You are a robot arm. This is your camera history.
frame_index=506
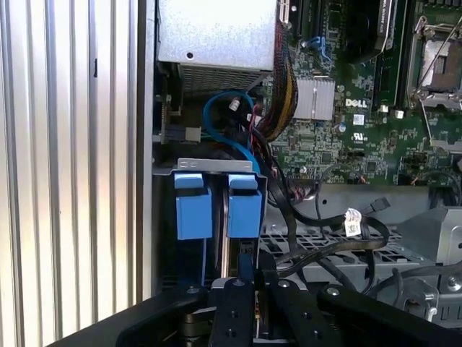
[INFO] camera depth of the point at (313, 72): 30.3 cm.
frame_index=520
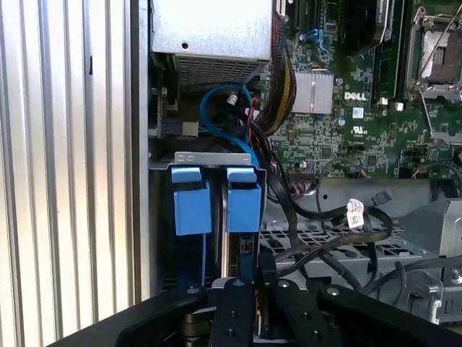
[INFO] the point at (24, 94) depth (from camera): 28.1 cm.
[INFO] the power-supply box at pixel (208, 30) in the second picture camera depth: 14.5 cm.
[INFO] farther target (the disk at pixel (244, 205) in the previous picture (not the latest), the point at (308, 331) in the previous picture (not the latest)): The disk at pixel (244, 205) in the previous picture (not the latest).
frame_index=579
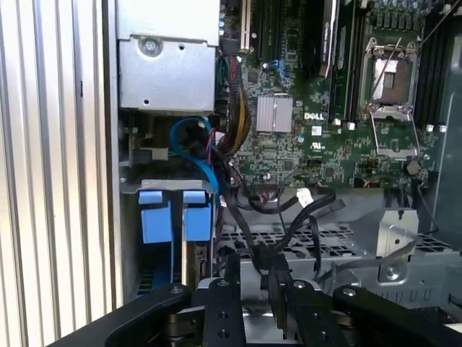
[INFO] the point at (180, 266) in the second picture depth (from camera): 26.2 cm.
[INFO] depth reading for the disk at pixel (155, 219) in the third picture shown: 21.3 cm.
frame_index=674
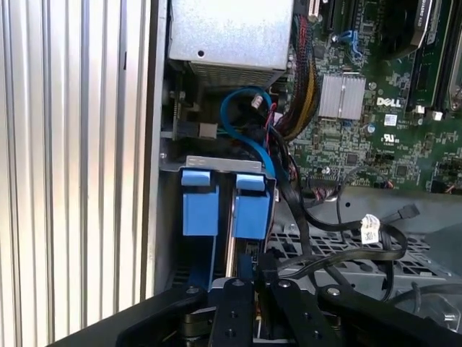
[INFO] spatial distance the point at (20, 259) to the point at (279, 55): 37.0 cm.
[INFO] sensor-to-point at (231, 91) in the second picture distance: 22.5 cm.
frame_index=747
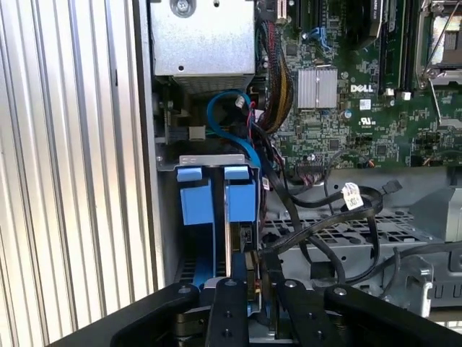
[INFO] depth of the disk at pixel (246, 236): 20.9 cm.
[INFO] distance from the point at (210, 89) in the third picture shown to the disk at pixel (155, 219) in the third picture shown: 10.3 cm.
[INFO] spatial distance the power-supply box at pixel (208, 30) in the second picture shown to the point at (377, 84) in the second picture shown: 23.7 cm.
